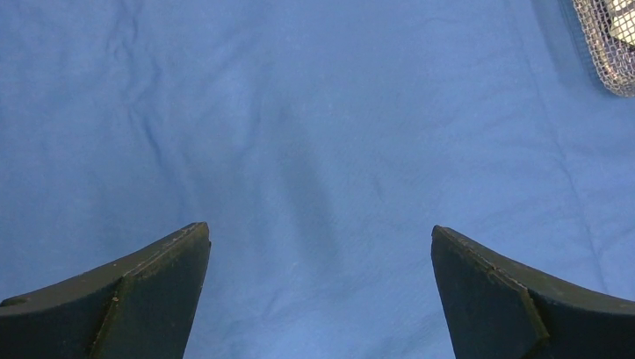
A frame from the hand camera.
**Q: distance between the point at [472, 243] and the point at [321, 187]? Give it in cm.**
18 cm.

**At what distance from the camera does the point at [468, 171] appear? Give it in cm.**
30 cm.

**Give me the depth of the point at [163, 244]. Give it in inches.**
5 in.

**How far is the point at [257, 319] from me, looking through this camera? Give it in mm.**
273 mm.

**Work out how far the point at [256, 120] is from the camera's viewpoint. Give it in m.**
0.29 m.

